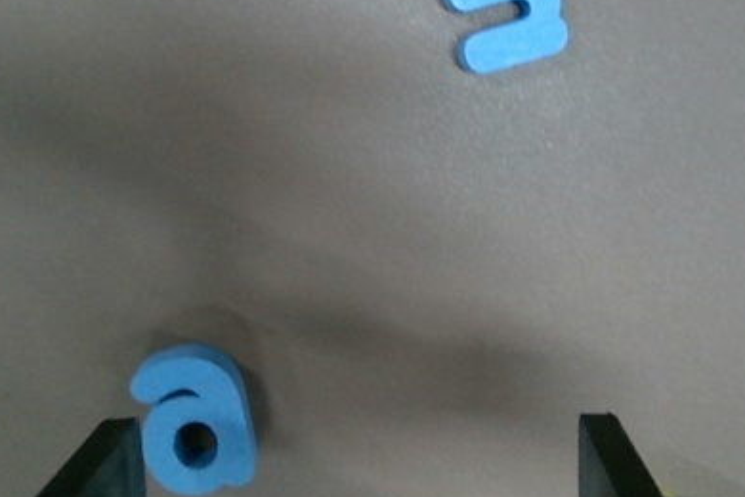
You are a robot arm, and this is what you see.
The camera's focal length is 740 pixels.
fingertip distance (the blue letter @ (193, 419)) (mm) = 37
